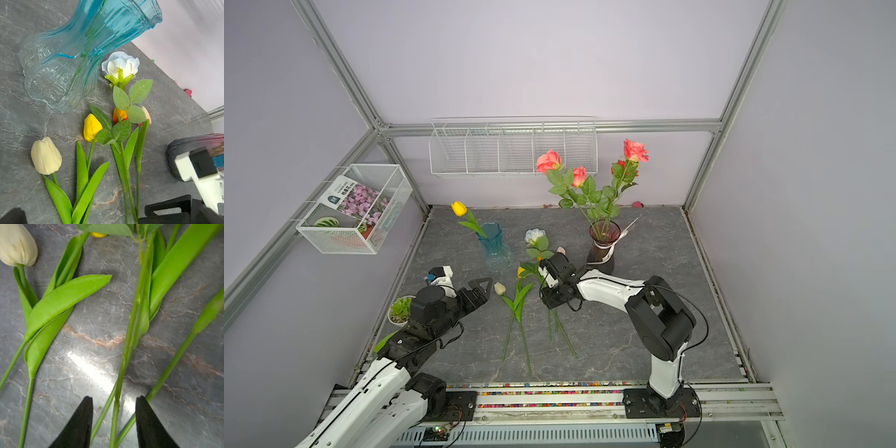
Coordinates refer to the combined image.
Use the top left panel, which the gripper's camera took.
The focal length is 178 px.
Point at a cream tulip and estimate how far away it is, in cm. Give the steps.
Pixel: (46, 159)
Opposite edges: (38, 140), (53, 173)
Size in the image = sqrt((53 - 38)**2 + (173 - 140)**2) = 36 px
Real size ~ 4.4 cm
Distance = focal length * real size / size in the image = 178 * 4.4 / 36 = 21.8 cm
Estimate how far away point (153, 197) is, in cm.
38.2
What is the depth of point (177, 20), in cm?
54.4
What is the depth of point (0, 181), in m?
0.210
